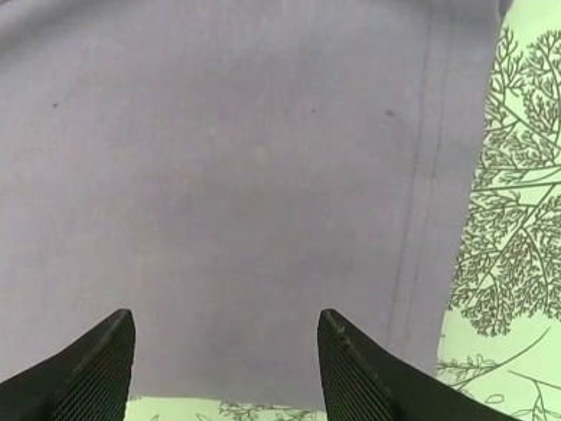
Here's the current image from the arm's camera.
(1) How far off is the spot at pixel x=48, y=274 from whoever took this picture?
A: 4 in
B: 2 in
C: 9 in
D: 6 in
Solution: C: 9 in
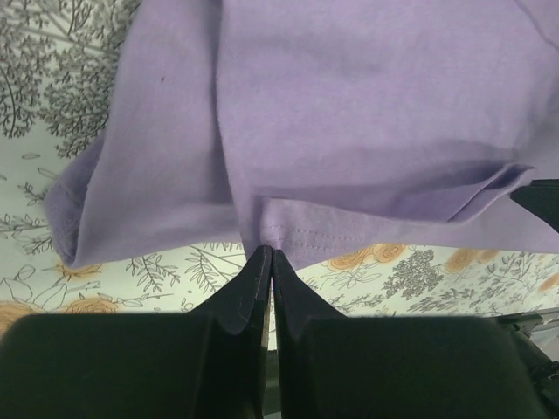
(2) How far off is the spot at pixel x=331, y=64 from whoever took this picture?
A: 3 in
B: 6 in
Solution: B: 6 in
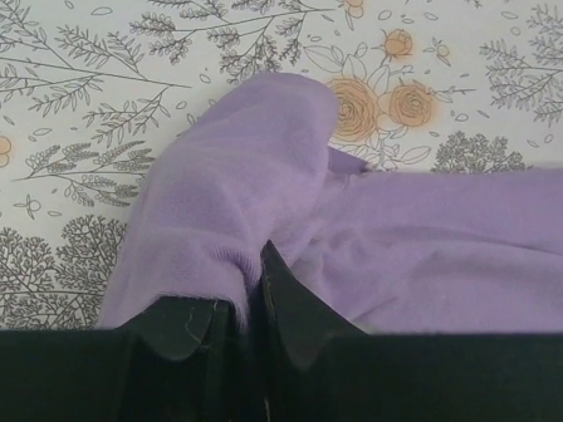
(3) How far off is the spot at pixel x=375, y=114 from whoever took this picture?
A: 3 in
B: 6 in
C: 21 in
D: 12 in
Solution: D: 12 in
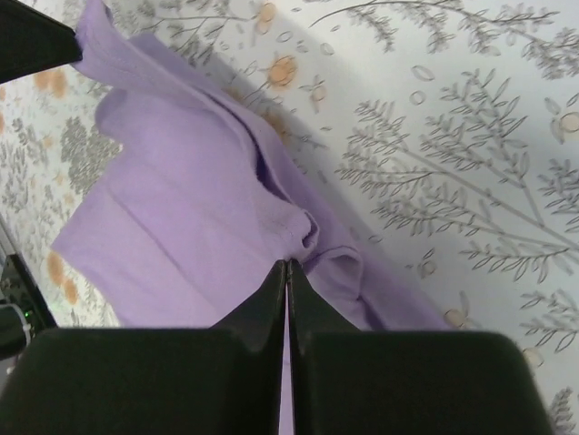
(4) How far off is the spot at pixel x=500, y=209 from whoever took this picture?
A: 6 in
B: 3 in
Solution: A: 6 in
